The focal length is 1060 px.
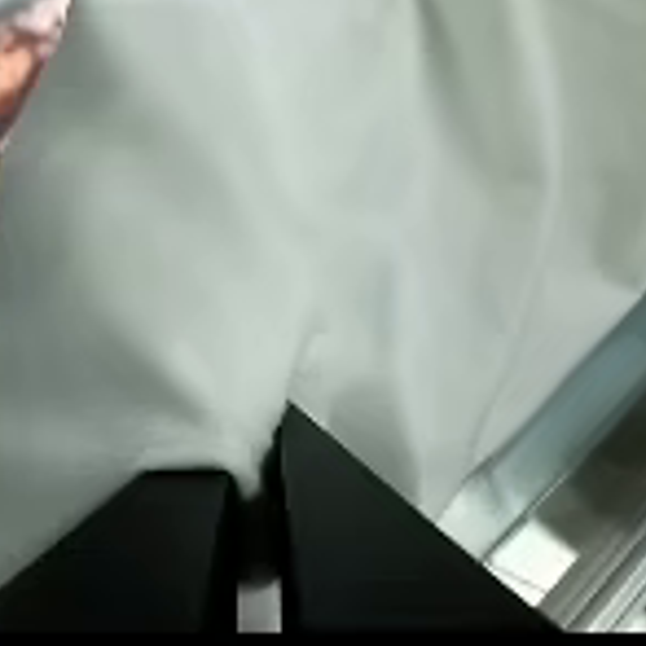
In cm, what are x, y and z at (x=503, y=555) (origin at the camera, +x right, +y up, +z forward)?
(8.7, -11.3, 52.3)

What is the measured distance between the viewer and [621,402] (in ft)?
1.843

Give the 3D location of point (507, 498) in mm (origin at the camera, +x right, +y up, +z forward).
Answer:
(89, -85, 521)

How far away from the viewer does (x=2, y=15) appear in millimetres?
389

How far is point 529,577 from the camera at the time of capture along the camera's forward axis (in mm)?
531

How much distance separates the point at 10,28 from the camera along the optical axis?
390 millimetres

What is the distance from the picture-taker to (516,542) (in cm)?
52.8

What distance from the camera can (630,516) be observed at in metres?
0.566

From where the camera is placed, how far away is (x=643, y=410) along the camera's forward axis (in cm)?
57.6

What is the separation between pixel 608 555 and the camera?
0.554m

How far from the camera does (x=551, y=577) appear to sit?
1.767ft
